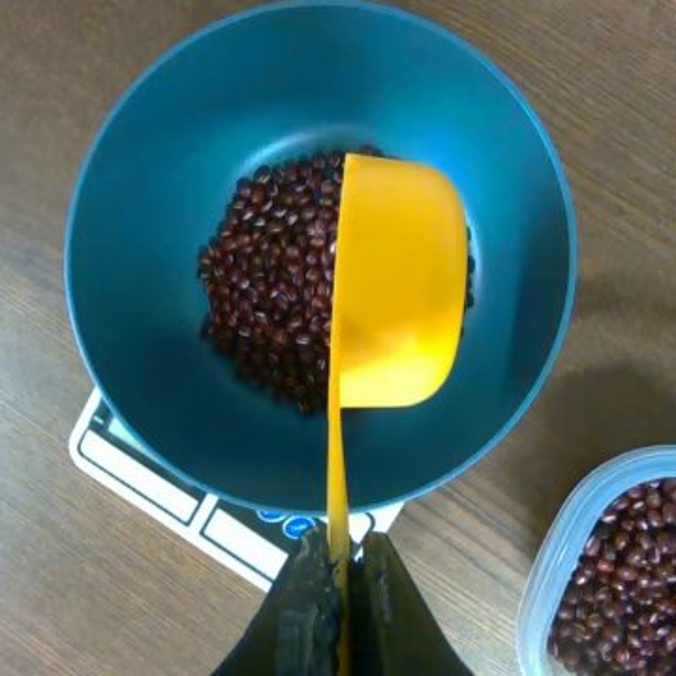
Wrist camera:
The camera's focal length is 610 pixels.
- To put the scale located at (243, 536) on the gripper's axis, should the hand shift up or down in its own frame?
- For pointing at the scale located at (243, 536), the required vertical shift in the tool frame is down.
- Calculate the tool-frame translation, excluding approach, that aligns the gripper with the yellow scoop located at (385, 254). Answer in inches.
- Move the gripper 0.3 inches to the right and 1.4 inches up.
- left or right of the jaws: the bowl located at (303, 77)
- For the bowl located at (303, 77), it's left.
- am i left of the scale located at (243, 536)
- no
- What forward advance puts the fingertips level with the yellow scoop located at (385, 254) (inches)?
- Estimated 1.9 inches.
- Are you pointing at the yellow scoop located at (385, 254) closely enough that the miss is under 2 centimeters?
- no
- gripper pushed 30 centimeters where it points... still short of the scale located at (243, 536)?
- no
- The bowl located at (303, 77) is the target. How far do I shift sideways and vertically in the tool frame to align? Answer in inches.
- The sideways and vertical offset from the gripper's axis to the bowl located at (303, 77) is 0.8 inches to the left and 2.5 inches up.
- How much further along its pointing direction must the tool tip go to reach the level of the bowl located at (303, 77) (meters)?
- Estimated 0.180 meters.
